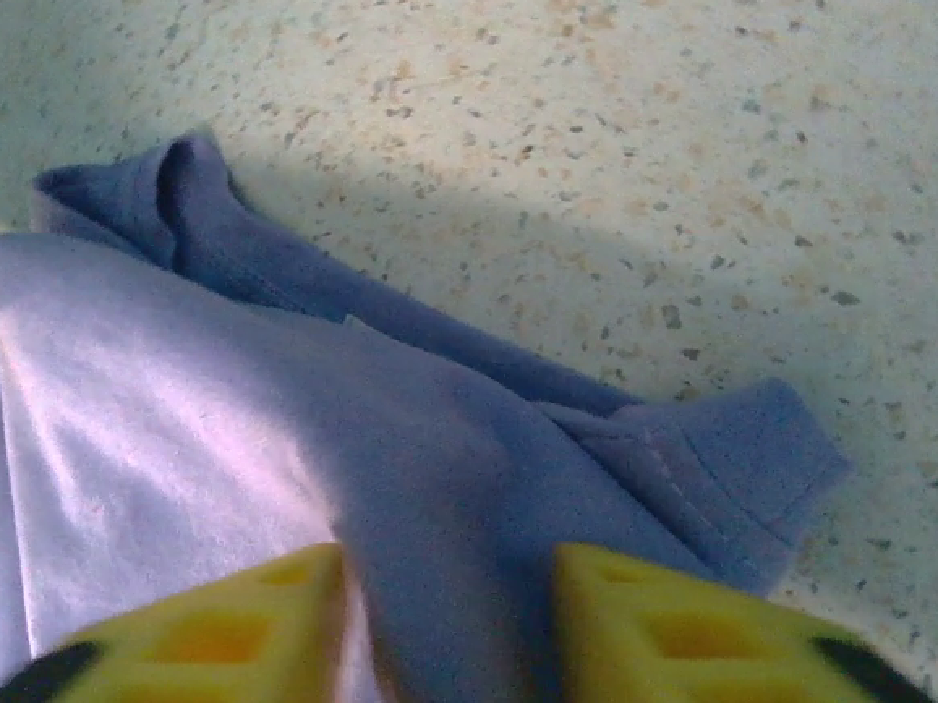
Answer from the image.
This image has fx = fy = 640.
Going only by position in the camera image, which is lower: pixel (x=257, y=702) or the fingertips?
pixel (x=257, y=702)

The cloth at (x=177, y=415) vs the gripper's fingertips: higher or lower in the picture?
higher

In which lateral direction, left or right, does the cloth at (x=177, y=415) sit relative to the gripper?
left

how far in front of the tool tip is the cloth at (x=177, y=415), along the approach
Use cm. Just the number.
2.6

